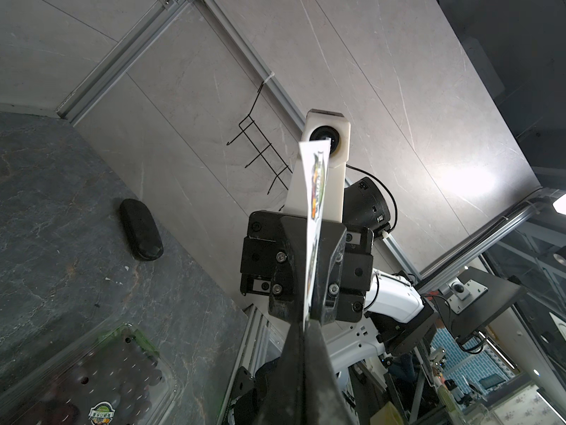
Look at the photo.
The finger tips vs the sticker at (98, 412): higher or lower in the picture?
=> The finger tips are higher in the picture.
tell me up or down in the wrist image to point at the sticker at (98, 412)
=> Down, toward the sticker at (98, 412).
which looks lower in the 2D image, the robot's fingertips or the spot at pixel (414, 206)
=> The robot's fingertips are lower in the 2D image.
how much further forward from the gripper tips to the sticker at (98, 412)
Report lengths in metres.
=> Close to 0.073 meters.
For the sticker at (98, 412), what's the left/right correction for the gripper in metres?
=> About 0.227 meters to the left.
